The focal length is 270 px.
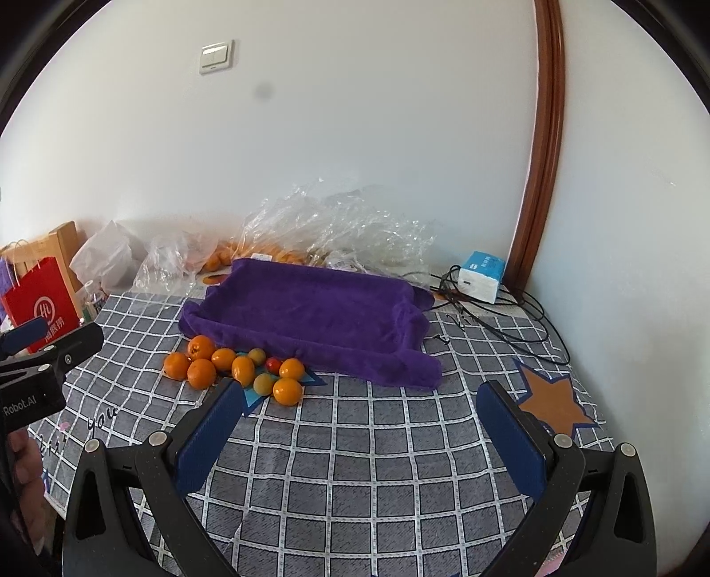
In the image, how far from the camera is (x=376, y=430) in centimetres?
28.8

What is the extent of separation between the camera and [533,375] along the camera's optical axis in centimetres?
35.8

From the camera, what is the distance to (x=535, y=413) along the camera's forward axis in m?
0.296

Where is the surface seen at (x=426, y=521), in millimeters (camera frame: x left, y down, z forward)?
(-64, 212, 196)

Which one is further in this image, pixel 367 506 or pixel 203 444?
pixel 367 506

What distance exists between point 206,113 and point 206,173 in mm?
156

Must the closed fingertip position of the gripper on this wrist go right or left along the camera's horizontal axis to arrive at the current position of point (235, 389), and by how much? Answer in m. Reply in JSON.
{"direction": "left", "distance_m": 0.052}

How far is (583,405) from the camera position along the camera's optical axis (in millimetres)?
302

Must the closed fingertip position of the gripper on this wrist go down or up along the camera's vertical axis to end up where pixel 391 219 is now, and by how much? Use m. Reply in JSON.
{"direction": "up", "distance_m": 0.204}

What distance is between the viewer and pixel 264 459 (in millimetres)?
241

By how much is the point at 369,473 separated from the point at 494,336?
1.067ft

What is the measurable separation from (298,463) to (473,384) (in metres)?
0.247

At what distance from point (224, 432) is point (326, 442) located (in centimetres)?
21.0

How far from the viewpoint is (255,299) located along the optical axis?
0.467m

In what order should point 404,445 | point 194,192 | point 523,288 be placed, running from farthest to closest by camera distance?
point 523,288
point 194,192
point 404,445

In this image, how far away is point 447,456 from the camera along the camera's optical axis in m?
0.255

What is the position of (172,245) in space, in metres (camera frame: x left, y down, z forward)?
(0.408, -0.124, 0.486)

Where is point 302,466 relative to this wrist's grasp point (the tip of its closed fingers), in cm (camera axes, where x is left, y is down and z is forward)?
(6.0, 13.1, 11.0)

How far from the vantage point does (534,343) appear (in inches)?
17.02

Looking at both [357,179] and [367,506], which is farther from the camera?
[357,179]

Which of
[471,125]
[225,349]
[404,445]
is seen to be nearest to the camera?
[404,445]

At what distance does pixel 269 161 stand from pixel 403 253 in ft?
1.226

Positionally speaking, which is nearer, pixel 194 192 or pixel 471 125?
pixel 471 125

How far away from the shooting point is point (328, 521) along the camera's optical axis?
19.4 centimetres

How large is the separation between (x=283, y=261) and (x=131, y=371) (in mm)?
366

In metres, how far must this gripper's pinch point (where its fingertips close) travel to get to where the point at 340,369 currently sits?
0.230

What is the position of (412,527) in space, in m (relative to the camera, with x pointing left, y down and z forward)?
(-0.050, 0.215, 0.192)
